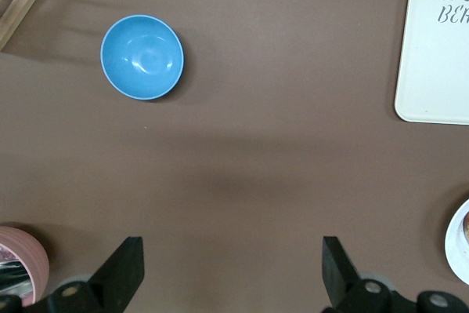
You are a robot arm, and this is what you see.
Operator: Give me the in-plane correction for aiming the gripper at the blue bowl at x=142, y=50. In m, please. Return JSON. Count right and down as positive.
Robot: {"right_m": -0.183, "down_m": -0.164}
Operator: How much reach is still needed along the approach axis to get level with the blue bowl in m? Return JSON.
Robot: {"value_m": 0.374}
